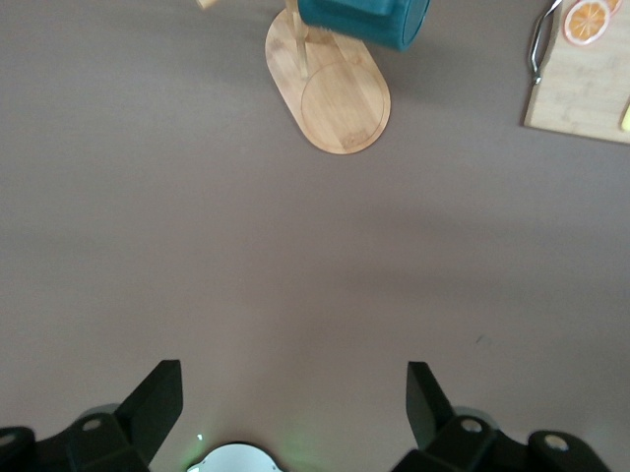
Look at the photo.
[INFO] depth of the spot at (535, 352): 65.6 cm
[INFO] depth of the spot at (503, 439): 10.6 cm
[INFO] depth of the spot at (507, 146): 57.6 cm
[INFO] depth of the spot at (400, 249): 60.8 cm
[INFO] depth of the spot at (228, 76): 54.4 cm
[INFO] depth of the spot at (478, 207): 59.6 cm
